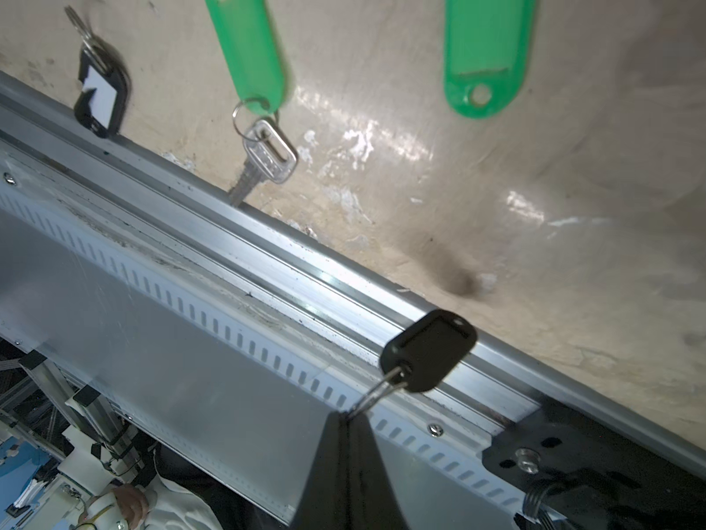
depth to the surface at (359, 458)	7.4 cm
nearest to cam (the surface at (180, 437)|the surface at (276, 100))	the surface at (276, 100)
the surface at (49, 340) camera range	45.3 cm
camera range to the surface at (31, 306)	39.2 cm
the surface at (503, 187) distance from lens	10.7 cm
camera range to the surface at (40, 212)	23.5 cm
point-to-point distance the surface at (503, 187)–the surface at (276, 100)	9.0 cm
